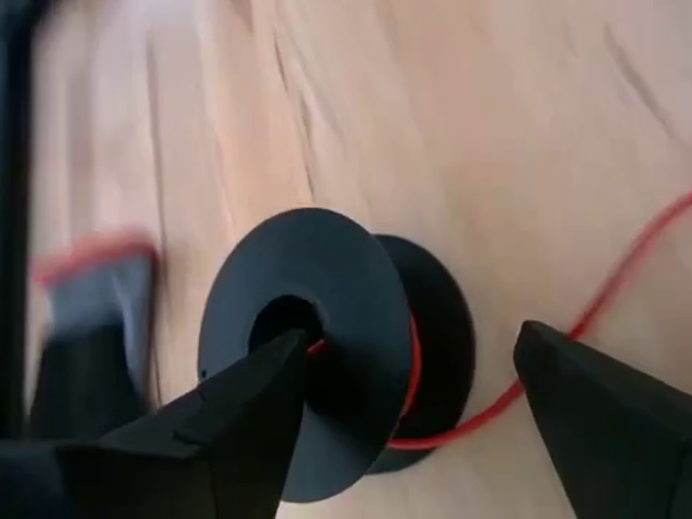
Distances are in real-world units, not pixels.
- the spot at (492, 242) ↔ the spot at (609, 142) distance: 0.037 metres.
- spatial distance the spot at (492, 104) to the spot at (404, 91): 0.033 metres.
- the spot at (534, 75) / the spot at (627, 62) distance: 0.023 metres.
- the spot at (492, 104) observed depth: 0.131 metres.
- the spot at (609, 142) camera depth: 0.109 metres.
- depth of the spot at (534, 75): 0.125 metres.
